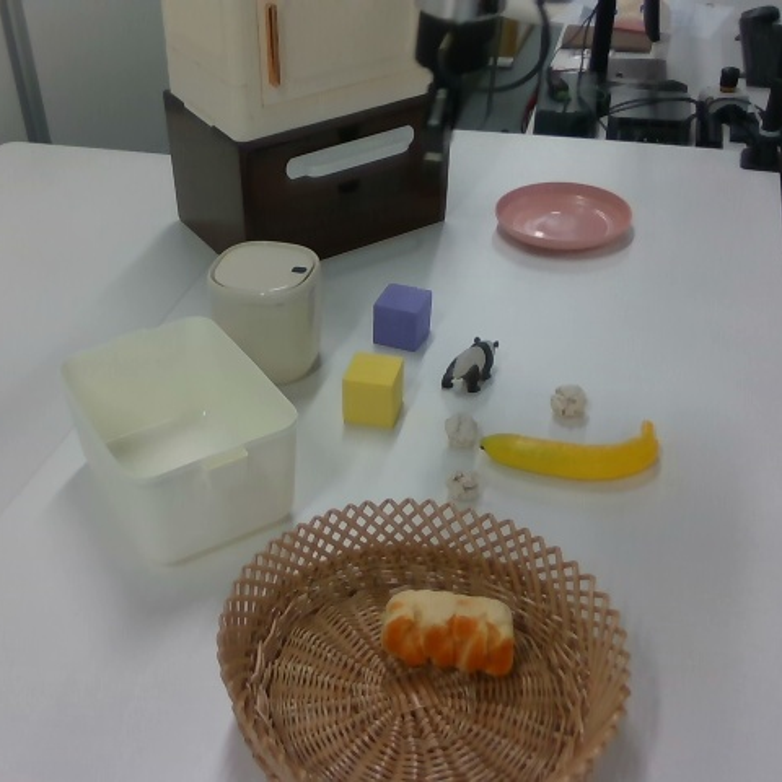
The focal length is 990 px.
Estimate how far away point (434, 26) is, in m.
0.941
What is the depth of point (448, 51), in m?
0.948
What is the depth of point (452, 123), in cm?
101.5
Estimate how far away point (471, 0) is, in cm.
90.8
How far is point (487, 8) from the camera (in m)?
0.913
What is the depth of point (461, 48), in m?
0.944
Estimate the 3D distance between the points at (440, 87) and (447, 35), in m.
0.050
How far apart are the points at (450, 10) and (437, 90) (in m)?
0.082
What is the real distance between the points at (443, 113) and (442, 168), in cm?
7.6
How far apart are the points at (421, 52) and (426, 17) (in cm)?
3.3
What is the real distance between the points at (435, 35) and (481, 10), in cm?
4.8
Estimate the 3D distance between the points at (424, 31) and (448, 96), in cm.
6.6
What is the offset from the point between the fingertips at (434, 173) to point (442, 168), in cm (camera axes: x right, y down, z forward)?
0.6, -0.2, -1.4
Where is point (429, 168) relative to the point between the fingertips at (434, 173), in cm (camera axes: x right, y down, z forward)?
-0.8, -0.1, -1.7
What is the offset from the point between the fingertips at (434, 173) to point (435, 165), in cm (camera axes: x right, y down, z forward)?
-0.2, -0.4, -2.2
